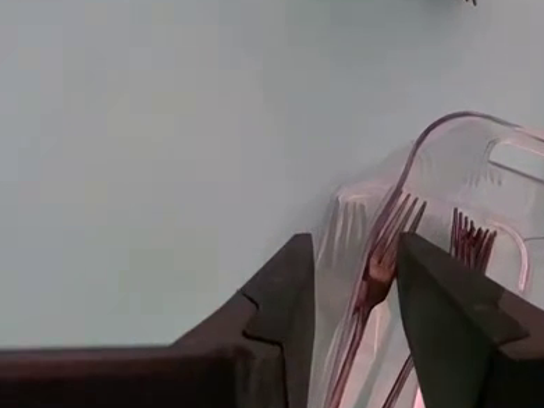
Operator: Is the spot at pixel (139, 294) less than 4.3 in from the camera?
Robot: no
Operator: Is the spot at pixel (362, 371) less than 16 in from the camera?
Robot: yes
Operator: Is the spot at pixel (342, 46) less than 22 in from the camera?
Robot: yes
Operator: Is the spot at pixel (472, 339) less than 1 in from the camera?
Robot: no
